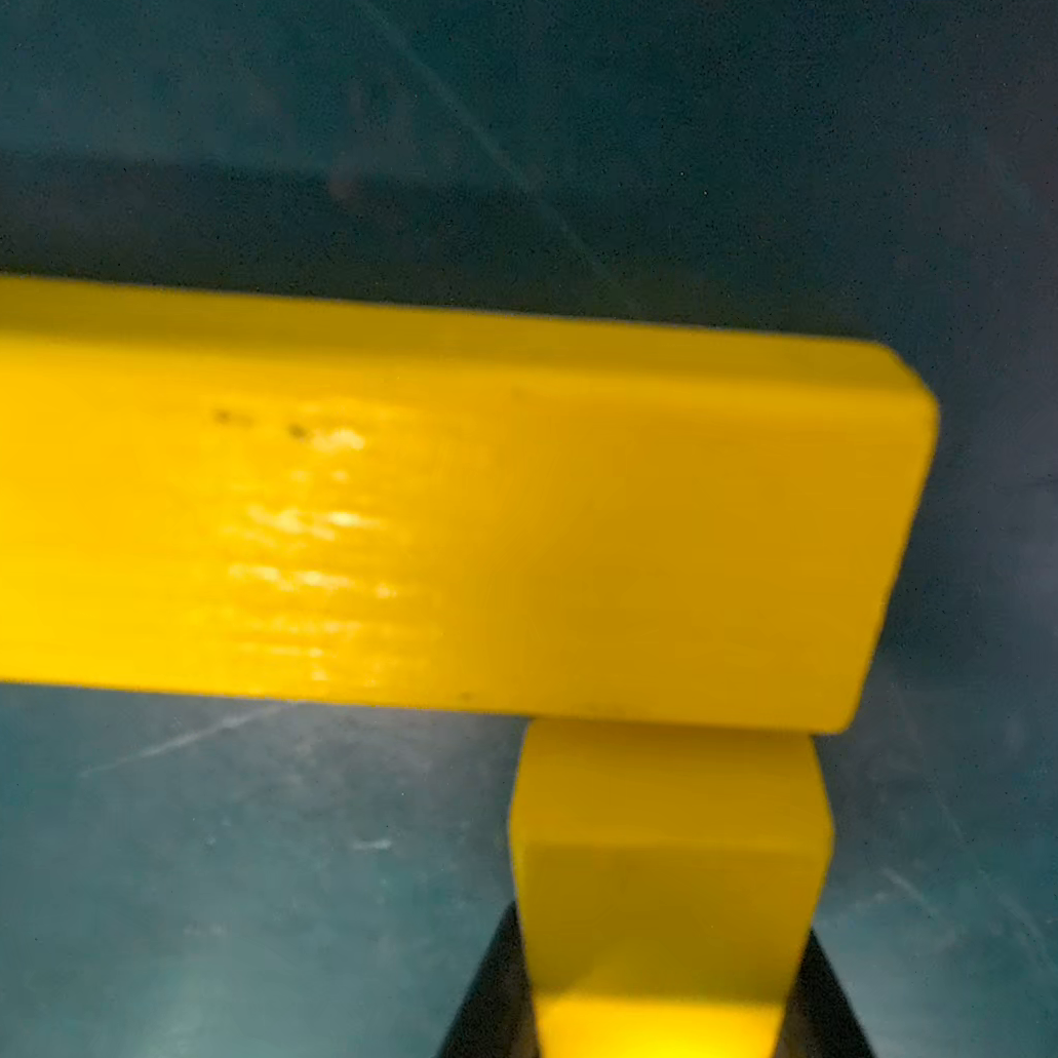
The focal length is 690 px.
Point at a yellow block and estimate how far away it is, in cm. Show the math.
Location: (68, 482)
Edges: (262, 695), (292, 300)
Span in pixels = √((292 − 262)² + (695 − 300)²) = 396 px
Physical span ≈ 3.1 cm
Distance = focal length × physical span / span in pixels = 690 × 3.1 / 396 = 5.4 cm
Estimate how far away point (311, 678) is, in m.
0.060
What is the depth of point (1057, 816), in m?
0.087
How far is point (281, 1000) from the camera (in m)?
0.110
